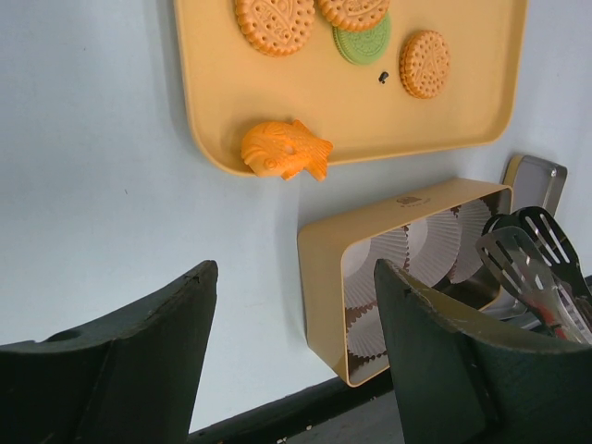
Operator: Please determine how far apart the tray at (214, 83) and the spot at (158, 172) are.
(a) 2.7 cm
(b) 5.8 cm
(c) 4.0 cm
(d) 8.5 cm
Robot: b
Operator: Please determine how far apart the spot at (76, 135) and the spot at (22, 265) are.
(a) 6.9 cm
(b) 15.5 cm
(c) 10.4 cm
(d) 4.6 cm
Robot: a
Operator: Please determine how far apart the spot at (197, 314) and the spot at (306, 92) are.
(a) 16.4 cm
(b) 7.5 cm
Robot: a
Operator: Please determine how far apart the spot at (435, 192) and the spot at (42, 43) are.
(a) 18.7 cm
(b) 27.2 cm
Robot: b
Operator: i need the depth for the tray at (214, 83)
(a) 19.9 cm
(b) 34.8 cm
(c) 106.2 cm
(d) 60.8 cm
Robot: a
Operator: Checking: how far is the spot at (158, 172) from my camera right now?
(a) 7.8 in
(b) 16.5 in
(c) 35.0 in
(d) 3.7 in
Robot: a
